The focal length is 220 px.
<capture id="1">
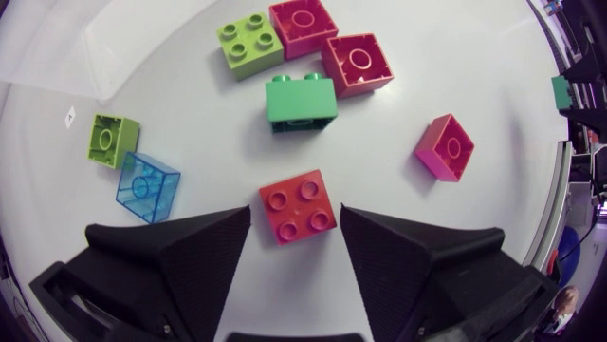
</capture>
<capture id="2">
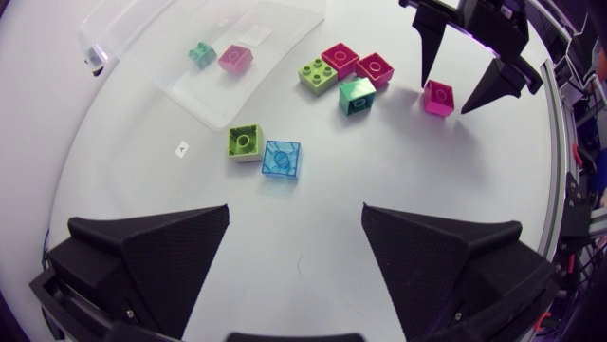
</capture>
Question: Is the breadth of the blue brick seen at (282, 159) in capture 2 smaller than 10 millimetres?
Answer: No

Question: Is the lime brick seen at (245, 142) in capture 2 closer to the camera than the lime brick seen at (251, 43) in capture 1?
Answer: No

